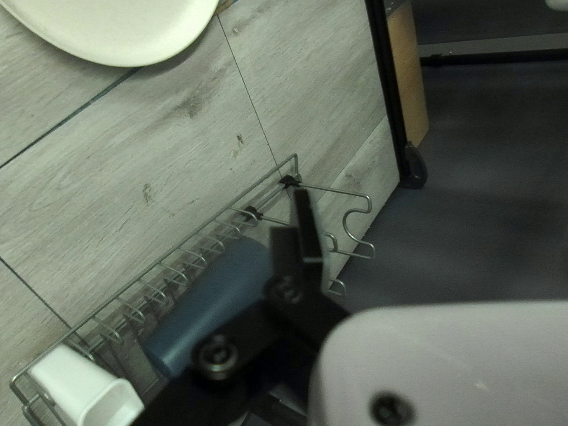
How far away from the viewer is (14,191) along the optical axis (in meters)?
0.33

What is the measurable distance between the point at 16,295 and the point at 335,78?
494mm

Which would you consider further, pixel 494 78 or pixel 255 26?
pixel 494 78

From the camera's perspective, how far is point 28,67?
1.057 ft

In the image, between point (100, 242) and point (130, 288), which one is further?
point (130, 288)

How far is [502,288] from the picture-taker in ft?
2.29

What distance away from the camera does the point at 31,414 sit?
0.37 metres

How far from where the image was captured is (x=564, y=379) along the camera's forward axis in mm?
72

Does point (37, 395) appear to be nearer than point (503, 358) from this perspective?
No

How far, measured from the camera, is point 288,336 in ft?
0.33

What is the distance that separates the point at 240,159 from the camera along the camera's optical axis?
52.2 cm

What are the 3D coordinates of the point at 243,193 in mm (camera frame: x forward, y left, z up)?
(536, 49, 24)

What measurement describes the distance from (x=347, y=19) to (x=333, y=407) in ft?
2.17

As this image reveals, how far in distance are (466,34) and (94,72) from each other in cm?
87.0

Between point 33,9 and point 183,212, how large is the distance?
0.744 ft

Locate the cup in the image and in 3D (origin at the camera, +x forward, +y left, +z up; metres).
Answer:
[214, 302], at (0.438, 0.069, -0.088)

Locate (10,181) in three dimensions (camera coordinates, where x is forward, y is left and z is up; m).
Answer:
(0.326, 0.208, 0.024)

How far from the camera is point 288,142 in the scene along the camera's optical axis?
587 millimetres
